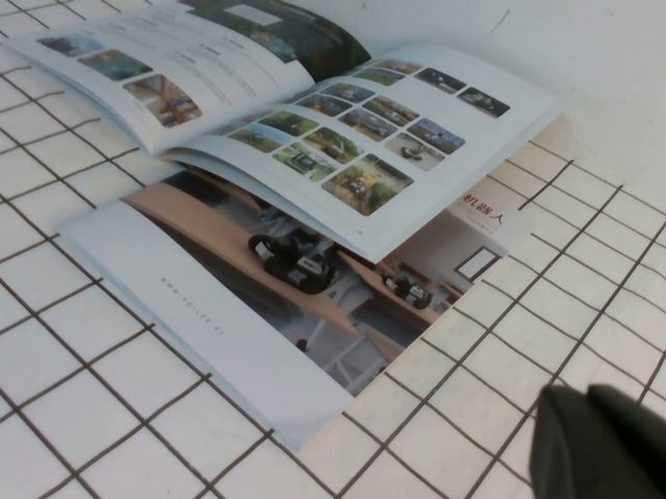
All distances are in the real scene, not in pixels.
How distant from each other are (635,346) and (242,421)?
0.275m

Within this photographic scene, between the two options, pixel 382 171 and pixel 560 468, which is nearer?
pixel 560 468

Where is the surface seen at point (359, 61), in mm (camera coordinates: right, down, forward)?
(30, -213, 669)

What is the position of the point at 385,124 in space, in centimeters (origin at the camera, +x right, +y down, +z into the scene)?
(4.2, -10.8, 49.0)

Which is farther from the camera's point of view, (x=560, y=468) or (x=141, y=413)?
(x=141, y=413)

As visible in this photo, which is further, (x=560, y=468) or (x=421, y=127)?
(x=421, y=127)

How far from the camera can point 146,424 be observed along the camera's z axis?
0.327 metres

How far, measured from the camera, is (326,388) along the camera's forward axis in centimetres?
35.7

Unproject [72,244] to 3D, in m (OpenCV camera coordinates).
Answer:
(-0.164, -0.012, 0.403)

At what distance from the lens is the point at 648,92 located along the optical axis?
535 millimetres

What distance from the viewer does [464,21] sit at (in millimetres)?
607

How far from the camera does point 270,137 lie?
0.456 metres

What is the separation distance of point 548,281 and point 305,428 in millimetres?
229

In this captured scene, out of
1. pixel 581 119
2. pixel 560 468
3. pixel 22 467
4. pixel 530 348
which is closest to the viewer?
pixel 560 468

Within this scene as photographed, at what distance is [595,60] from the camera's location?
0.550 m

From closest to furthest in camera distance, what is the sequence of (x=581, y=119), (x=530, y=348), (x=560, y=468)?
(x=560, y=468)
(x=530, y=348)
(x=581, y=119)

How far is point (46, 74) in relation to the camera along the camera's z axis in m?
0.528

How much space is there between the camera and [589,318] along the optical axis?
1.467ft

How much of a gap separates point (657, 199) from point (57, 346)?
1.662ft

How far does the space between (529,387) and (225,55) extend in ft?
1.314

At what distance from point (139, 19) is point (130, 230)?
1.060 feet

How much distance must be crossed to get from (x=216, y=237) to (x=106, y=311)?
0.279ft

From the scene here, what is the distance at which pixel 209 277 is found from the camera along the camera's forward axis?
39.4 centimetres
